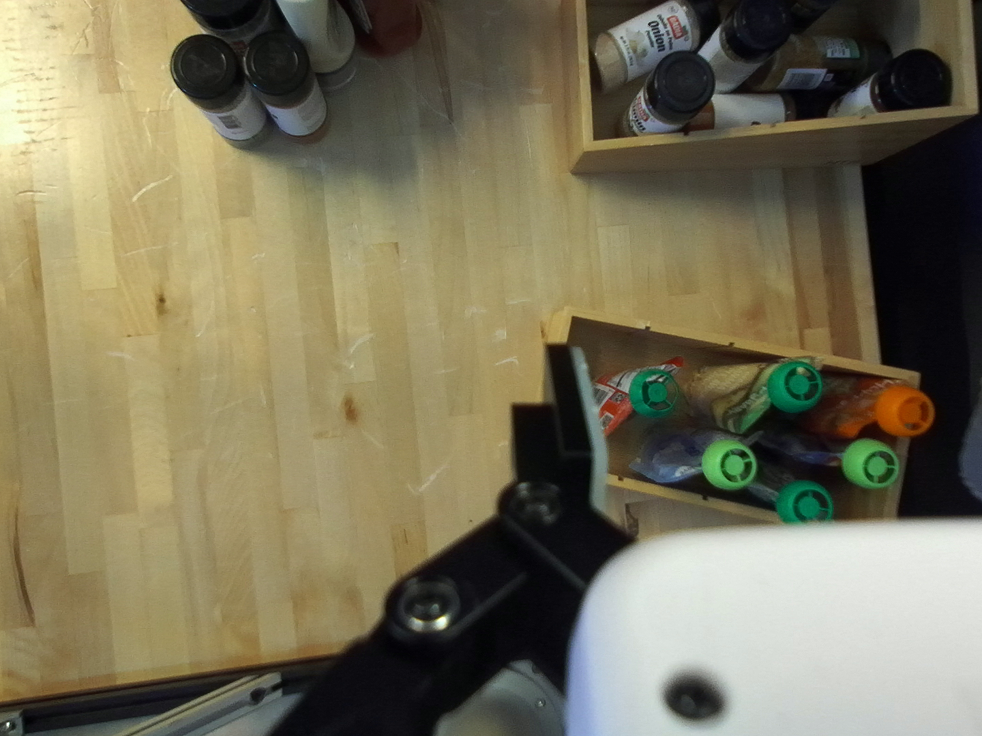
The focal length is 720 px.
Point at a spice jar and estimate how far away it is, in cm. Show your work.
Pixel: (672, 98)
Opposite edges: (644, 134), (701, 58)
Span in the image = √((701 − 644)² + (134 − 58)²) = 95 px
Physical span ≈ 6.7 cm
Depth = focal length × physical span / span in the image = 720 × 6.7 / 95 = 50.8 cm
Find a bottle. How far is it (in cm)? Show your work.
Pixel: (204, 67)
Opposite edges: (196, 105), (245, 79)
Span in the image = √((245 − 196)² + (105 − 79)²) = 55 px
Physical span ≈ 3.7 cm
Depth = focal length × physical span / span in the image = 720 × 3.7 / 55 = 48.4 cm
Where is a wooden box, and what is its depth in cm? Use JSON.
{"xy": [931, 34], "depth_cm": 53.7}
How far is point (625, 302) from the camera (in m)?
0.611
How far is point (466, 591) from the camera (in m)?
0.104
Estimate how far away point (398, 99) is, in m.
0.598
